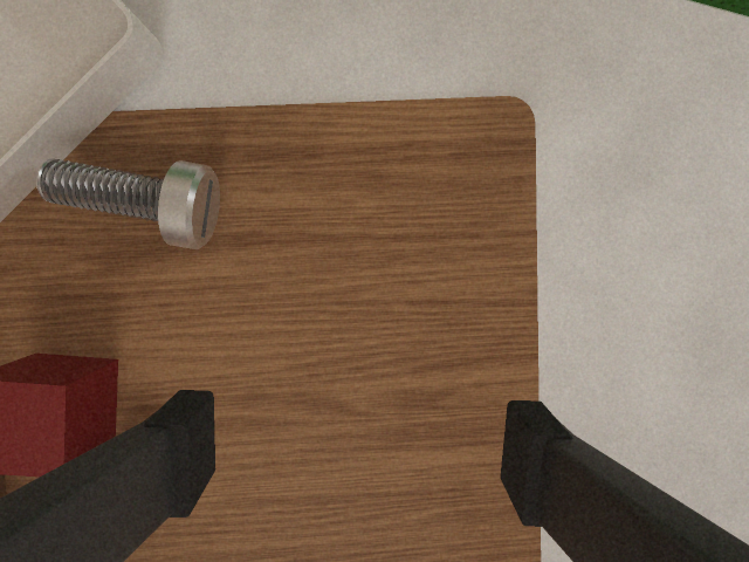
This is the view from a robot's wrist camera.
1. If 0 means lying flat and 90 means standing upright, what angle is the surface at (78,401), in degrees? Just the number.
90
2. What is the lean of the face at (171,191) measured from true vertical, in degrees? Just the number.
77
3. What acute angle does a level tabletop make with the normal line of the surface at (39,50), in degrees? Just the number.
90
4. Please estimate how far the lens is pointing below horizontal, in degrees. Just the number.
84
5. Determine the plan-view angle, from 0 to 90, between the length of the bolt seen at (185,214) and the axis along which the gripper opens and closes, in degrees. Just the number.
8
